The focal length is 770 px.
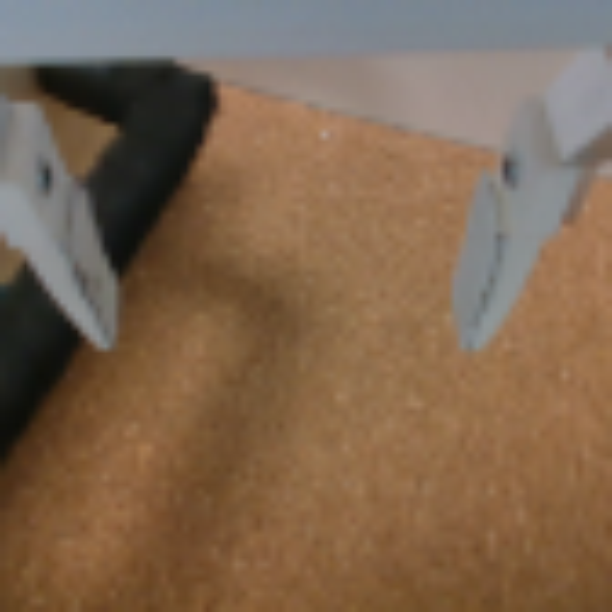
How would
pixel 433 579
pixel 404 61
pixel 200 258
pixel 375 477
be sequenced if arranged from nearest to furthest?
pixel 433 579, pixel 375 477, pixel 200 258, pixel 404 61

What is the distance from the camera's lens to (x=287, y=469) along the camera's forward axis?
0.38 meters

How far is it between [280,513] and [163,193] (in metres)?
0.17

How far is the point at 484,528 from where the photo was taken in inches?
14.39

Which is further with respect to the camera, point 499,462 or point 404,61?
point 404,61

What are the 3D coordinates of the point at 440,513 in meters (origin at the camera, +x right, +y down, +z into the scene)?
(0.061, 0.099, 0.369)

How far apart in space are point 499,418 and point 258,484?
12.7 cm

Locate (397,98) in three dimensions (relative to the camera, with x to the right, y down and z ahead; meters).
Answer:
(0.055, -0.137, 0.502)

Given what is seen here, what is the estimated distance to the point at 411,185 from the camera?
1.580 feet

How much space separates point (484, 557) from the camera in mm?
358

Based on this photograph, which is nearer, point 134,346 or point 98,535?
point 98,535

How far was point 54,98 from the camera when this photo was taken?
13.08 inches

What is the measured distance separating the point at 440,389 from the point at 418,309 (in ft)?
0.17

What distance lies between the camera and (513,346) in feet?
1.37

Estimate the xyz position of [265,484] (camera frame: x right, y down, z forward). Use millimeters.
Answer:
(-23, 88, 379)

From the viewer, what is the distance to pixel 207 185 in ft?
1.59

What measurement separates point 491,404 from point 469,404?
0.037 ft

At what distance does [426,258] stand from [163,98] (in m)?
0.20

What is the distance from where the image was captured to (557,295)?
43.5 centimetres

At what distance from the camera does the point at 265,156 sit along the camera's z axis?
497 mm

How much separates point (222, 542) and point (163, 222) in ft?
0.66

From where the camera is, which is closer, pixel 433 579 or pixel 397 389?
pixel 433 579

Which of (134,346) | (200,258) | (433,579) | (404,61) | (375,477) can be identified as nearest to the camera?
(433,579)
